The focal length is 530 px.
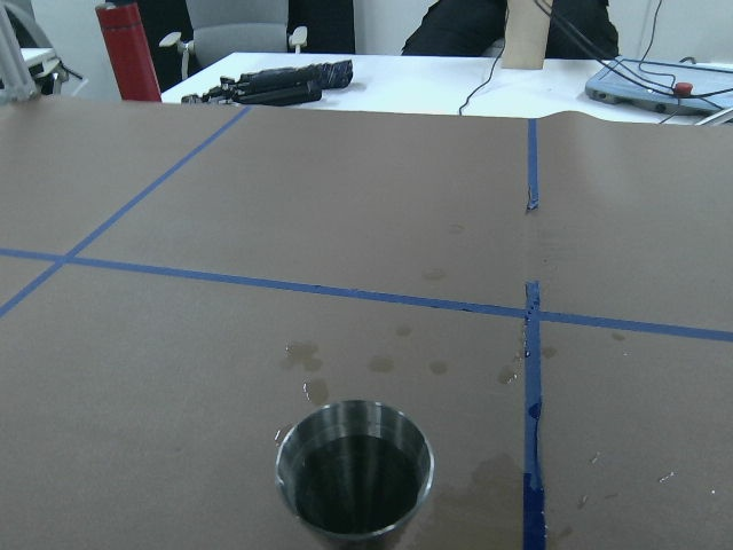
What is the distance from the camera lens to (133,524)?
0.886 feet

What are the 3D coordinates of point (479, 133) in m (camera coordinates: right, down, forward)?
(0.139, -0.179, 0.661)

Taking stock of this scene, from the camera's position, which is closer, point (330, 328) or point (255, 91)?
point (330, 328)

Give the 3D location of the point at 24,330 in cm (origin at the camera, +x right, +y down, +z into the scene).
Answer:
(-25.6, 3.9, 39.7)

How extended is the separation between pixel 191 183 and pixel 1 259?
194mm

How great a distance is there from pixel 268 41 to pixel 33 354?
217.4 centimetres

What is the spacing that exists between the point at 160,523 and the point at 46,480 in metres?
0.08

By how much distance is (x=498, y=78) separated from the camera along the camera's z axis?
116.8cm

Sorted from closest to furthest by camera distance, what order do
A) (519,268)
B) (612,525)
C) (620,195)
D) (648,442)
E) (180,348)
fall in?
(612,525), (648,442), (180,348), (519,268), (620,195)

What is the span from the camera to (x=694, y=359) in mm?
344

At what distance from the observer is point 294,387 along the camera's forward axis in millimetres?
340

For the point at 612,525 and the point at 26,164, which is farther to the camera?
the point at 26,164

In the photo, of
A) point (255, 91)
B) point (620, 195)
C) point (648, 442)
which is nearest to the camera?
point (648, 442)

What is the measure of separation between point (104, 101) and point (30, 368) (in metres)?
0.60

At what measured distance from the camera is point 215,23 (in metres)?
2.28

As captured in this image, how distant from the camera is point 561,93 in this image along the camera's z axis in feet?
3.52

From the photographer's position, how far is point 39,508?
0.917ft

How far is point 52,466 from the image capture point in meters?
0.30

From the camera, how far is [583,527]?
0.847 feet

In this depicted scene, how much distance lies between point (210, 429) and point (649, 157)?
534mm

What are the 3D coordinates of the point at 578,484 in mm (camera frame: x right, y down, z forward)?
(110, 107, 277)

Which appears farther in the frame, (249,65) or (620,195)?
(249,65)

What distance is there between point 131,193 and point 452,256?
357 millimetres
